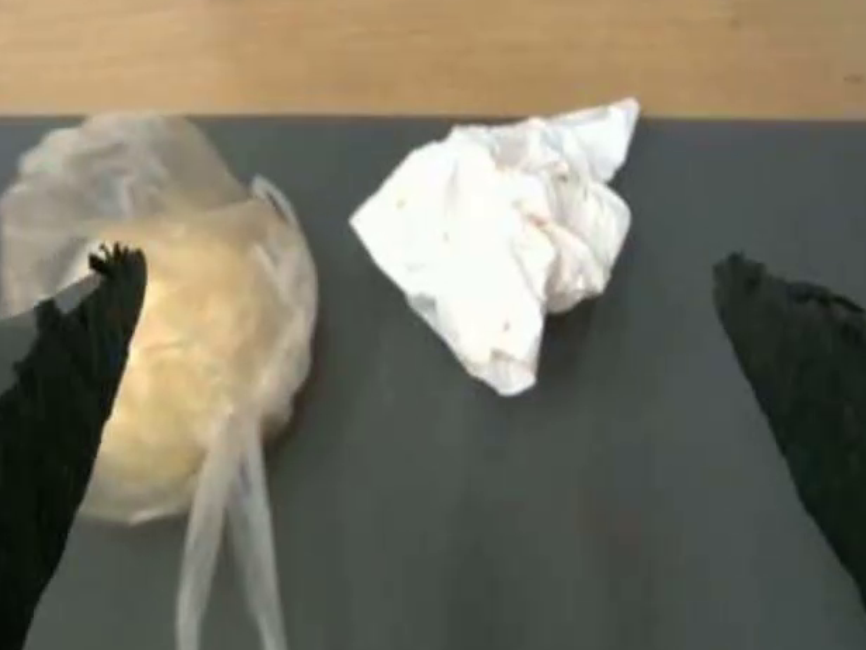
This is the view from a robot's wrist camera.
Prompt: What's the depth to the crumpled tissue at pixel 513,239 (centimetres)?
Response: I'd estimate 21.2 centimetres.

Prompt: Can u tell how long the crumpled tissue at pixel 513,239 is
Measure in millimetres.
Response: My estimate is 117 millimetres.

